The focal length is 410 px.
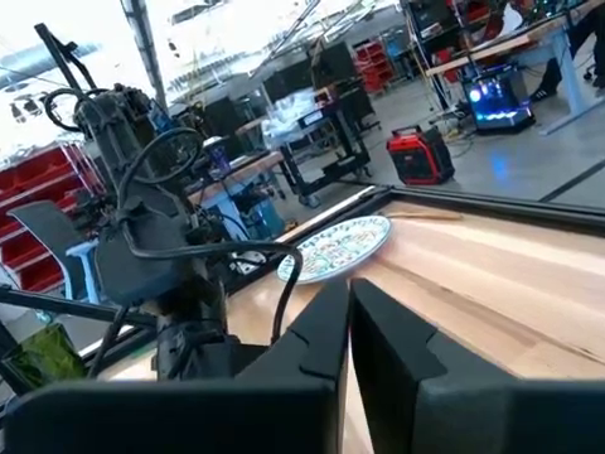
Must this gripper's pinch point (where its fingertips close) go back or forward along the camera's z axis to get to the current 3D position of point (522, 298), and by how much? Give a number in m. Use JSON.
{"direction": "forward", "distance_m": 0.266}

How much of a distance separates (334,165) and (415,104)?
4.014 feet

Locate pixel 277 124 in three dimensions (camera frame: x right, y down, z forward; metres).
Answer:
(-0.203, -0.861, 3.465)

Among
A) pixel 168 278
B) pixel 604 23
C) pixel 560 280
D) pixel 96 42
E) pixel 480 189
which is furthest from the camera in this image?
pixel 96 42

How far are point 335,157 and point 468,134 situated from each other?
4.028 ft

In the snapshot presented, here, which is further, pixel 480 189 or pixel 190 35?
pixel 190 35

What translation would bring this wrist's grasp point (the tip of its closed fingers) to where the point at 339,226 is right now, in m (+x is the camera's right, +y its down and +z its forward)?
(0.055, -0.019, 0.650)

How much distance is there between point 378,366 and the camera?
7.6 centimetres

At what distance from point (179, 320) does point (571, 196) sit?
2229 millimetres

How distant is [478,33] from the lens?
3.284 m

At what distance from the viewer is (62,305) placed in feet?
2.224

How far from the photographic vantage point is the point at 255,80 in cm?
443.9

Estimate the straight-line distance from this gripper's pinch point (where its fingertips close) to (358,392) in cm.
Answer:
28.9

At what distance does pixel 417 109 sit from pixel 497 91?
3.227 feet

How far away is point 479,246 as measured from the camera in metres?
0.493

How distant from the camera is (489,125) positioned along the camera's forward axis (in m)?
3.437

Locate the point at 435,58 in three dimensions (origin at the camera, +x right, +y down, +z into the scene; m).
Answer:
(1.179, -1.490, 3.593)

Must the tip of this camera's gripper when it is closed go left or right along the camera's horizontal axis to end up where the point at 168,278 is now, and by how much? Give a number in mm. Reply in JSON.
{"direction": "left", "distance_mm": 102}

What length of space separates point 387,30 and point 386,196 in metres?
4.364

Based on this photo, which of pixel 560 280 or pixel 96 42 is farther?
pixel 96 42

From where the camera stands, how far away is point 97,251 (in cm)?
28.2

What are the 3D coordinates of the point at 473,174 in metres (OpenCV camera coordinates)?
(1.201, -0.367, 2.849)

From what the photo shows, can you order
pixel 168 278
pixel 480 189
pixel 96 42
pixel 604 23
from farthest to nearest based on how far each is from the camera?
pixel 96 42 > pixel 604 23 > pixel 480 189 > pixel 168 278

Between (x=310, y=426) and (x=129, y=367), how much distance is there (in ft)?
2.344

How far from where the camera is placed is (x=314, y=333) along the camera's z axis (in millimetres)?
72

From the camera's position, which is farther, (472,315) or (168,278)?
(472,315)

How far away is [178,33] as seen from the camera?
4267 millimetres
